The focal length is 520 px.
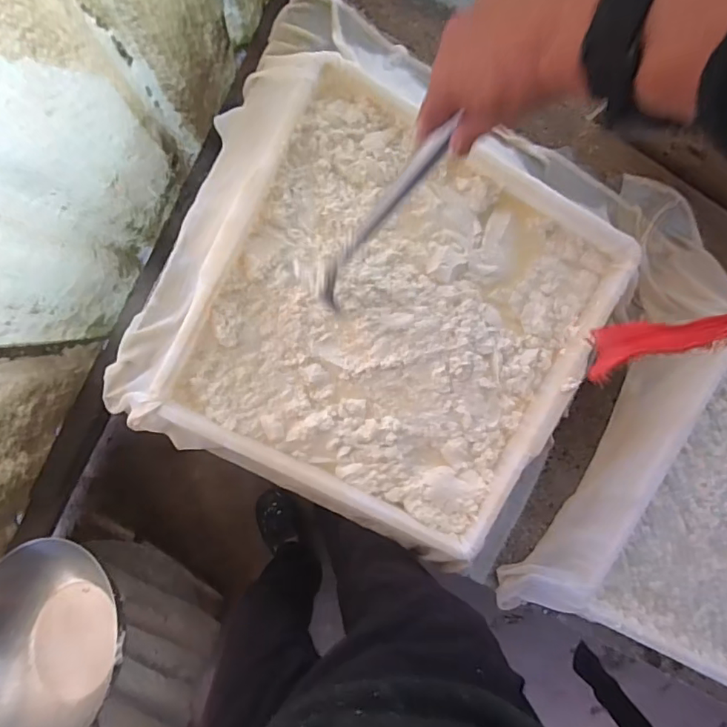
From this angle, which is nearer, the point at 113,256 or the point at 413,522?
the point at 413,522

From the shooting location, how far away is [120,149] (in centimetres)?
76.5

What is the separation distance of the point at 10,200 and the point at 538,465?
2.600ft

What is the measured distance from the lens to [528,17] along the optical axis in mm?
279

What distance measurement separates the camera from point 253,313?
0.671 m

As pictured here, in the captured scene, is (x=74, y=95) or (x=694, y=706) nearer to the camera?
(x=74, y=95)

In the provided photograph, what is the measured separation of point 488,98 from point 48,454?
1086 millimetres

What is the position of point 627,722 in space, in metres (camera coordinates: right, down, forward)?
(0.220, 0.300, 0.414)

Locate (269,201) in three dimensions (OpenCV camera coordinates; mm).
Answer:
(-121, -205, 676)

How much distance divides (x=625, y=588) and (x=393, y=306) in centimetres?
56.9

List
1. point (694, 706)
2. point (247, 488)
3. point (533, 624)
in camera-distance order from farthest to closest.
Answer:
point (694, 706) → point (533, 624) → point (247, 488)

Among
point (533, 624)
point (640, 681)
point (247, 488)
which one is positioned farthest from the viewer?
point (640, 681)

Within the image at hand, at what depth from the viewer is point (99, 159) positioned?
0.722m

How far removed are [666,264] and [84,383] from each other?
1083 mm

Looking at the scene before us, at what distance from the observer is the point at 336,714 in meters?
0.333

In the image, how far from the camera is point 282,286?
0.677m

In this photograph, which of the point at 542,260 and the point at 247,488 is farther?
the point at 247,488

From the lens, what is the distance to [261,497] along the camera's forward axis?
1.198 meters

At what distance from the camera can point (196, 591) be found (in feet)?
3.869

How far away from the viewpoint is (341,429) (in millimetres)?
692

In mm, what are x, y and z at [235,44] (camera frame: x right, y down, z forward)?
(-273, -672, 1140)

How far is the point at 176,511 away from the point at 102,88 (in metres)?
0.934

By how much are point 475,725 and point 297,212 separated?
0.586 meters
